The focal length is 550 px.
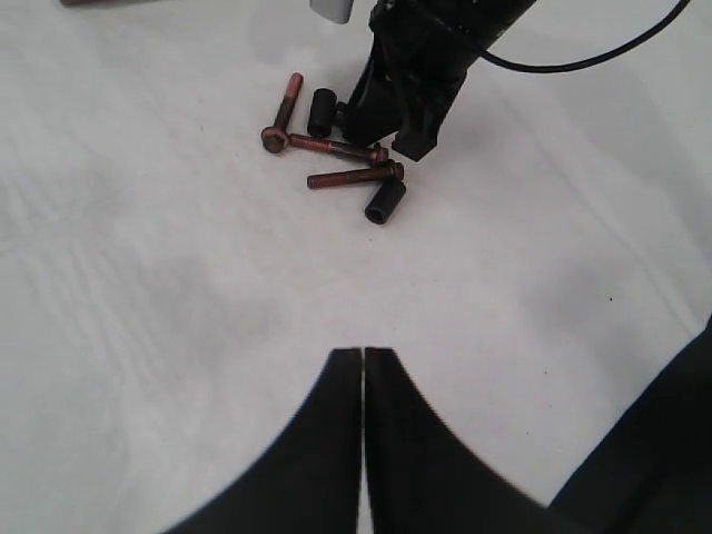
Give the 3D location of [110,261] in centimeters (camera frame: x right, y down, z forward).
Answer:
(-13.9, 1.1, 31.3)

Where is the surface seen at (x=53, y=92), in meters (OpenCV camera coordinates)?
(-0.185, -0.092, 0.339)

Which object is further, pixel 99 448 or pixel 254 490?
pixel 99 448

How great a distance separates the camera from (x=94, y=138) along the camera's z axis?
337 millimetres

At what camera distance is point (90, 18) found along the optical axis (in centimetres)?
36.8

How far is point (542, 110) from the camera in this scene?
50.0 cm

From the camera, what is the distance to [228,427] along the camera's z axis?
0.302 m

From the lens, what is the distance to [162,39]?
15.07 inches

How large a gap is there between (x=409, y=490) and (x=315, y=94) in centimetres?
36.1

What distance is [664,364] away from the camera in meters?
0.436

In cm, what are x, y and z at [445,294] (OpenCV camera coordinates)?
(6.2, 3.6, 38.7)

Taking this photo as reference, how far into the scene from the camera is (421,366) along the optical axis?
358 mm

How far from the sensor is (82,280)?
11.97 inches

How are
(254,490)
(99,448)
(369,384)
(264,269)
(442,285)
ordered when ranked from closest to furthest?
(254,490) < (369,384) < (99,448) < (264,269) < (442,285)

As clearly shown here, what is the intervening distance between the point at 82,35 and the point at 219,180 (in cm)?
13.0

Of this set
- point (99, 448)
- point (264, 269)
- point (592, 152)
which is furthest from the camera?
point (592, 152)

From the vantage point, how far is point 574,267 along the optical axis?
0.440 meters

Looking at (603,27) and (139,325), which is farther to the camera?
(603,27)

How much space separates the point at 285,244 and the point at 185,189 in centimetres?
7.1

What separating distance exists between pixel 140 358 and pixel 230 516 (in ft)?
0.858

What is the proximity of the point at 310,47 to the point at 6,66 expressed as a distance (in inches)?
8.06

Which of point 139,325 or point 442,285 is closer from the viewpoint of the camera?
point 139,325

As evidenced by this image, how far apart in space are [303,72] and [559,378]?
0.292 meters
